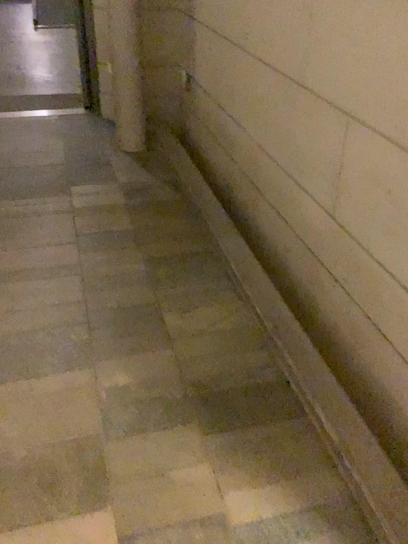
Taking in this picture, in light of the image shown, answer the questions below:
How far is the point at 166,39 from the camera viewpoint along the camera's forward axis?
4.15m

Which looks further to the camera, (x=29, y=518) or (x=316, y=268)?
(x=316, y=268)

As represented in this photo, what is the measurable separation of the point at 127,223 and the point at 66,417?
1.37 metres

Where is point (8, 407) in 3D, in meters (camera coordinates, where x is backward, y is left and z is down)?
(-1.90, 0.65, 0.45)

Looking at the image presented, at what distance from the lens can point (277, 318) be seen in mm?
2233

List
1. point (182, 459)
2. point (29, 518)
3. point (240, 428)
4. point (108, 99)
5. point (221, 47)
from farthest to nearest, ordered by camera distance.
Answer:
point (108, 99) > point (221, 47) > point (240, 428) > point (182, 459) > point (29, 518)

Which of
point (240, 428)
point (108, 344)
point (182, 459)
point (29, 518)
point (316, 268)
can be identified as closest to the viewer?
point (29, 518)

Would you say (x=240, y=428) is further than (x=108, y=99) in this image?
No

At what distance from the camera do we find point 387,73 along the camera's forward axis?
1645 mm

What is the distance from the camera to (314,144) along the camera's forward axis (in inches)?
86.5

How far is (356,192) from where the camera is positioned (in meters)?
1.93

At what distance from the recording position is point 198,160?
13.0 ft

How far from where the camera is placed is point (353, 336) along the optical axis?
2.12 m

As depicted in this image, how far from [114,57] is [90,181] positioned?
110 centimetres

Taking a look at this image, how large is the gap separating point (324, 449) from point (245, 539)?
388 millimetres

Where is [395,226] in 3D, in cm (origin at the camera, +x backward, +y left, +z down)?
(-172, -59, -14)

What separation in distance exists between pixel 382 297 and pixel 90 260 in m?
1.41

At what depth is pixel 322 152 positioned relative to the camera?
2141 millimetres

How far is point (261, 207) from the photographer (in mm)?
2896

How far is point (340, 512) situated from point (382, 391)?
505 mm

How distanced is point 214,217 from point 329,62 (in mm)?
1169

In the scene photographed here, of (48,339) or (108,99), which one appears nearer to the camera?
(48,339)

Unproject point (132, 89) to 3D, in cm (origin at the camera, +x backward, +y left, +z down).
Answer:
(-375, 49, -124)
